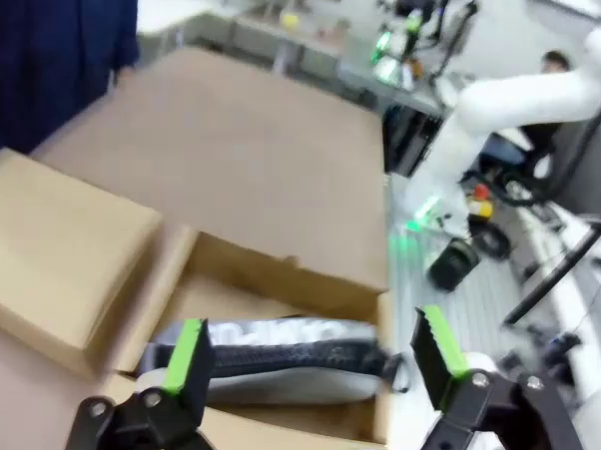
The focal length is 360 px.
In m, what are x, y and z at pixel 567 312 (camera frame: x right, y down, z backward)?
(0.638, 0.207, -0.681)

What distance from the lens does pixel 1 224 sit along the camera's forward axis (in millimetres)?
284

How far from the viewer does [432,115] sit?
181.5 centimetres

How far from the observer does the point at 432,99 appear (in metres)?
1.884

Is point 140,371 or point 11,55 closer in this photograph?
point 140,371

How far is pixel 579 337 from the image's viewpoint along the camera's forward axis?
0.616m

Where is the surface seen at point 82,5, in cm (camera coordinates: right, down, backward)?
(-36.5, -37.2, -44.9)

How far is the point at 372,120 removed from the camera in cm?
94.0

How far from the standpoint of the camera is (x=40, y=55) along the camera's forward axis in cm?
42.3

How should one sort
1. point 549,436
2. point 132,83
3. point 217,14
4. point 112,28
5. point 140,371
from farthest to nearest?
1. point 217,14
2. point 132,83
3. point 112,28
4. point 140,371
5. point 549,436

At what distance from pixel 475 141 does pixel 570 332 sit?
1.616ft

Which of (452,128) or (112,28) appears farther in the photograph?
(452,128)

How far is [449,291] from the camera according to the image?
0.762 metres

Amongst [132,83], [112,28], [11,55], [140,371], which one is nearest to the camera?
[140,371]

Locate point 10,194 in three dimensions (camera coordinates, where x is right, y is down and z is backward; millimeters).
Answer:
(-322, -35, -310)

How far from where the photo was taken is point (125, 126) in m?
0.594

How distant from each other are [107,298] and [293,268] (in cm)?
20.5

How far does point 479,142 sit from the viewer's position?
753 millimetres

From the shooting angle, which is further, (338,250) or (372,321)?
(338,250)

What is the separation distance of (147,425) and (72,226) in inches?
12.10

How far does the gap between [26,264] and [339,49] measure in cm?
175.0

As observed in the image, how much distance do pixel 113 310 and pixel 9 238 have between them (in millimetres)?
135

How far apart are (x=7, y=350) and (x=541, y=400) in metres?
0.439
